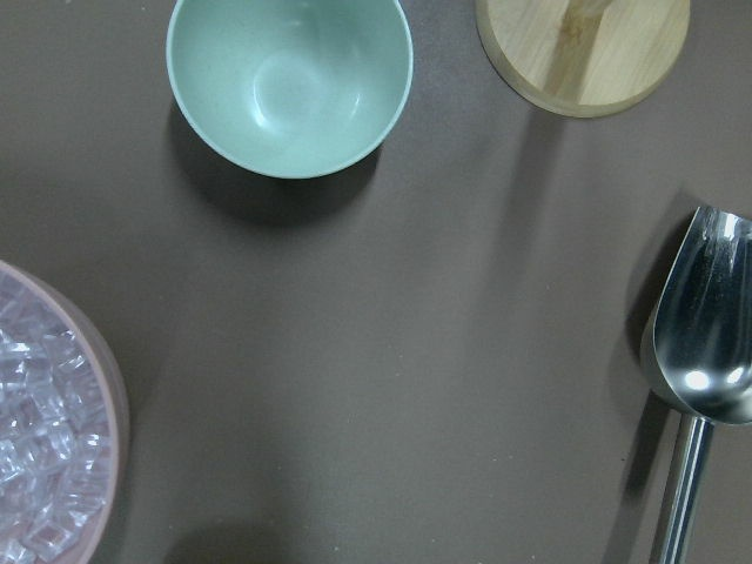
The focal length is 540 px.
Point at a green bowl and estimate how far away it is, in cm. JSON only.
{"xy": [289, 82], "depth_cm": 34.5}
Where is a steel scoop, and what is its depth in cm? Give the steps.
Pixel: (703, 342)
Edge pixels: (696, 210), (696, 504)
Size in the image = 504 − 210 = 294 px
Physical size ≈ 18.6 cm
Depth = focal length × physical size ÷ size in the image = 540 × 18.6 ÷ 294 = 34.2 cm
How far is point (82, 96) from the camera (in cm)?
34.1
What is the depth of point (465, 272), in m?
0.365
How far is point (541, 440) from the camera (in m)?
0.369
